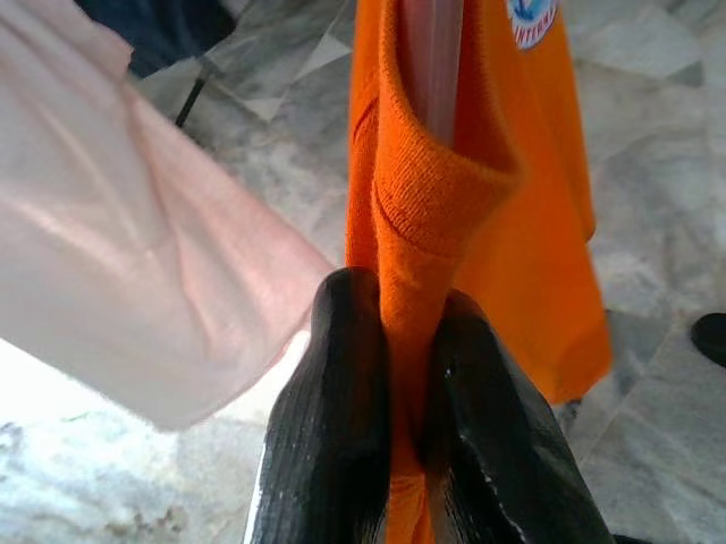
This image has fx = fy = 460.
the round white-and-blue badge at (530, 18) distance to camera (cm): 20.9
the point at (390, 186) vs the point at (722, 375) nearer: point at (390, 186)
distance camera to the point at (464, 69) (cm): 6.6
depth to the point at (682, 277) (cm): 66.8
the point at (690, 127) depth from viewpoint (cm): 79.3
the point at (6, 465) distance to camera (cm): 93.6
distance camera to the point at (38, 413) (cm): 95.6
